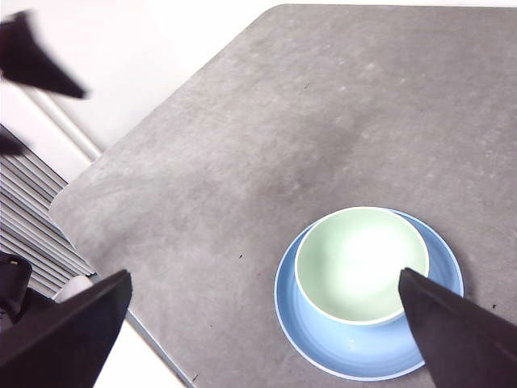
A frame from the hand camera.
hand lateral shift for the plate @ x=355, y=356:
right 92 mm
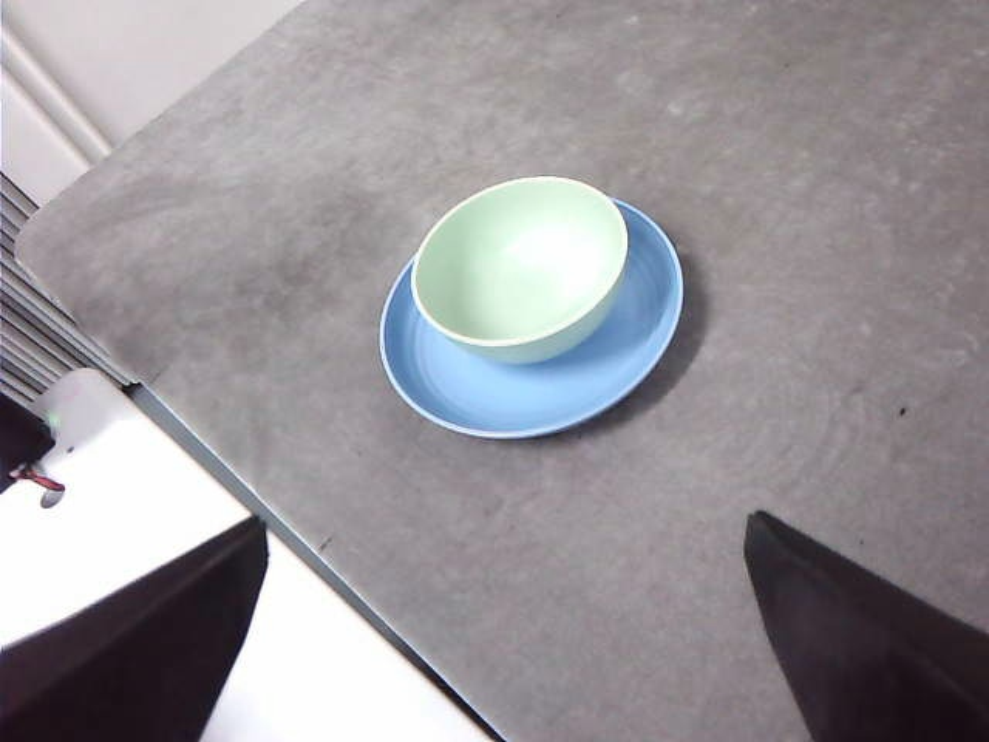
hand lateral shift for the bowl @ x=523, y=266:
right 11 mm
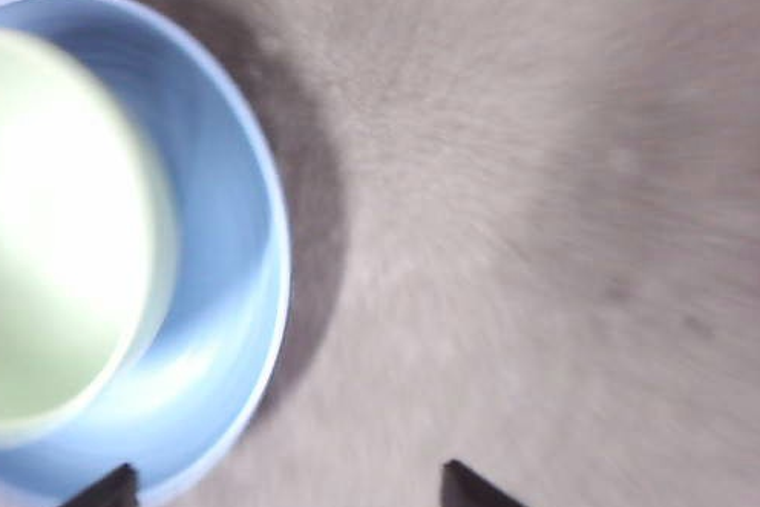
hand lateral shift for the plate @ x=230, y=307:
left 21 mm
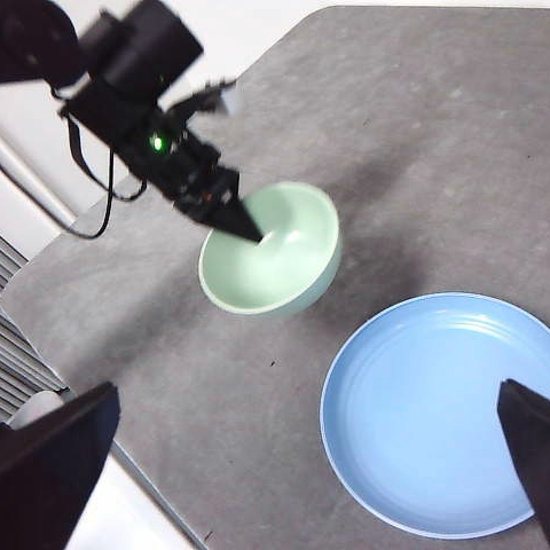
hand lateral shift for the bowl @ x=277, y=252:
left 29 mm
